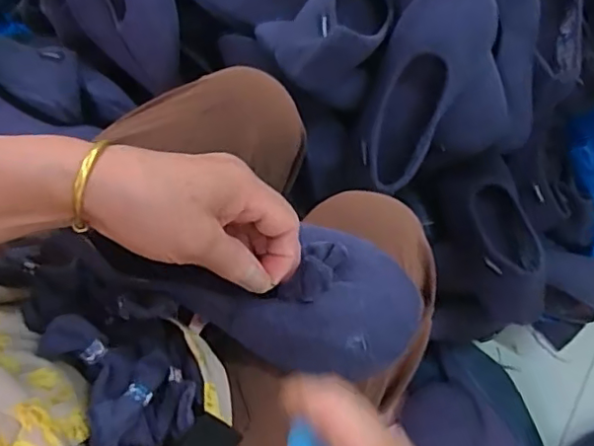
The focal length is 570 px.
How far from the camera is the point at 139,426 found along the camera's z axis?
0.33 meters

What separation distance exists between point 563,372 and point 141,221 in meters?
0.79

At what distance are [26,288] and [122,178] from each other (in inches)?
6.21

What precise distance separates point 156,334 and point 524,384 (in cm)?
67.3

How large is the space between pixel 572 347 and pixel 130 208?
2.629 feet

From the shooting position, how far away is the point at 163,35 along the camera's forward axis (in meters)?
0.70

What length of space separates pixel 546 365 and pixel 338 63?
57.6cm

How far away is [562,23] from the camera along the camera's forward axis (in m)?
0.76

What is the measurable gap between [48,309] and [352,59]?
388mm

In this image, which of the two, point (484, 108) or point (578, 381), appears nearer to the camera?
point (484, 108)

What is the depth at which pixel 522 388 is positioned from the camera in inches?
34.01

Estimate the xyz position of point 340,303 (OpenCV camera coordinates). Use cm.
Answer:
(2.6, 5.0, 35.8)

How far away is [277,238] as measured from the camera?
1.096ft

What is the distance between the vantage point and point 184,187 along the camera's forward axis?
0.29 m

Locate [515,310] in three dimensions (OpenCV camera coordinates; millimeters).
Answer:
(255, 102, 687)

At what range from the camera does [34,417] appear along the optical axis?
27.6 centimetres

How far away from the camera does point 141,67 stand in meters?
0.73

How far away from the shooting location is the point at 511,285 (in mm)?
680

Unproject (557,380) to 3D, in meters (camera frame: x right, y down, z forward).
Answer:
(0.383, 0.232, 0.868)
